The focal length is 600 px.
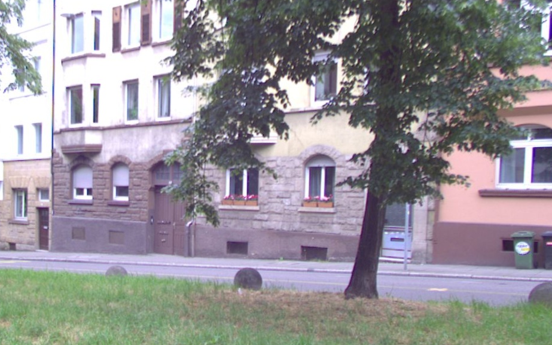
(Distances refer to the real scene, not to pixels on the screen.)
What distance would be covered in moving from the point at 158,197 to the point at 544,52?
19027mm

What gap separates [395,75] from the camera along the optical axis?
8.48 meters

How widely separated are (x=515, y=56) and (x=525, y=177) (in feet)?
36.2

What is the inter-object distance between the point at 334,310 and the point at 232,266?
1168cm

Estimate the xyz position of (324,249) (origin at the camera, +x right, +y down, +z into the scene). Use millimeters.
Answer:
(1502, 2442, 19815)

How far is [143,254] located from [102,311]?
17.4 metres

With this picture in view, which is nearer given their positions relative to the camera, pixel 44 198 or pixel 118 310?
pixel 118 310

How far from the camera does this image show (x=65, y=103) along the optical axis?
26460 mm

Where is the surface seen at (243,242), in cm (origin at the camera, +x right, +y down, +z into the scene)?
(-120, 242, 2137)

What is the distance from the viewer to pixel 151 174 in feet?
79.4

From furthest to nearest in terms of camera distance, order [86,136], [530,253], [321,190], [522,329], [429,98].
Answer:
[86,136] > [321,190] > [530,253] > [429,98] > [522,329]

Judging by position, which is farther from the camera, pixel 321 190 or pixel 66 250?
pixel 66 250

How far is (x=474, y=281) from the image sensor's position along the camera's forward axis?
45.4 feet

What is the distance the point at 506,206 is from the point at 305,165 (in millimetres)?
6144

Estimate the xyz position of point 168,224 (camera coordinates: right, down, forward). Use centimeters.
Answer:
(-439, 205, 2399)

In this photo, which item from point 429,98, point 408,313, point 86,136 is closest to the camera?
point 429,98

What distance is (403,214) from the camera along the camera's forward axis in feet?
62.0

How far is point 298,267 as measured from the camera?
17954 mm

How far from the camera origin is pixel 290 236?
20384 mm

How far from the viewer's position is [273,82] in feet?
24.1

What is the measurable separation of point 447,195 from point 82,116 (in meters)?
21.4

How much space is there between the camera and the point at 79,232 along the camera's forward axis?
2623 centimetres

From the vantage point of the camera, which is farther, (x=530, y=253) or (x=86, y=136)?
(x=86, y=136)
